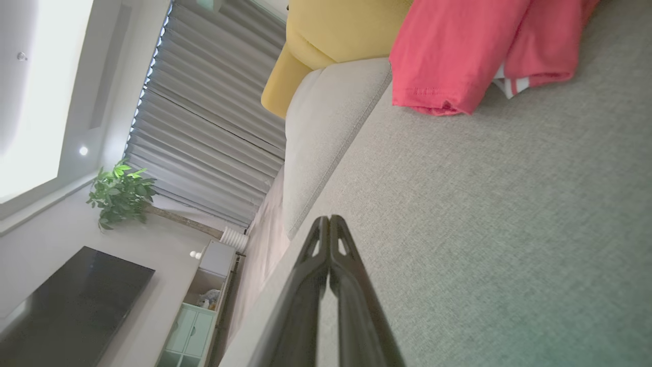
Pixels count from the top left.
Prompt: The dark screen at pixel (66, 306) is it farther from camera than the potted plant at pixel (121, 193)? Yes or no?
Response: no

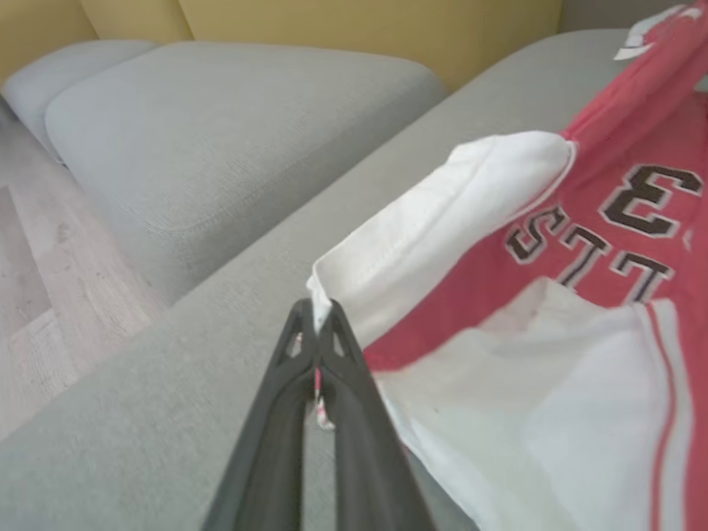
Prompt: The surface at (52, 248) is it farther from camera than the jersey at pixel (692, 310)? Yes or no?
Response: yes

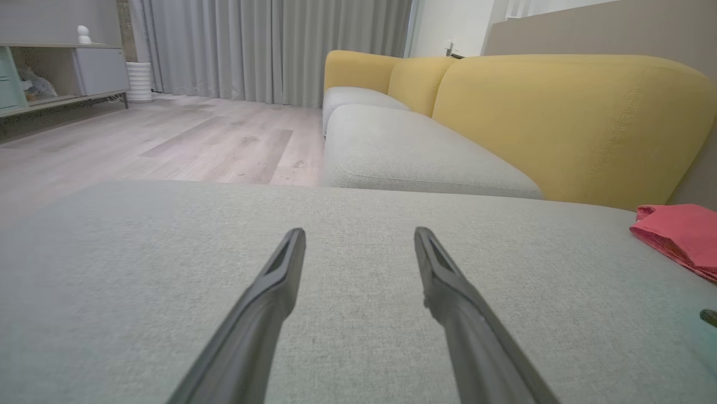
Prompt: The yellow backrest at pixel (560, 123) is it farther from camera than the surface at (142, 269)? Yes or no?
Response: yes

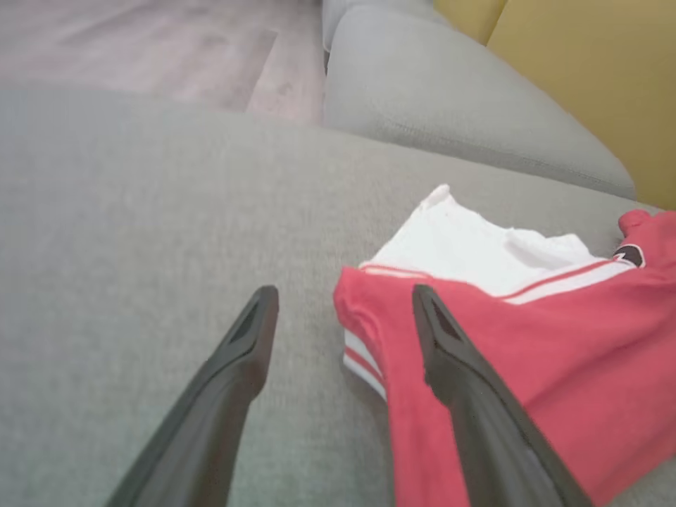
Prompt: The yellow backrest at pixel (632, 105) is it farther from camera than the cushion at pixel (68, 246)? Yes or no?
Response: yes

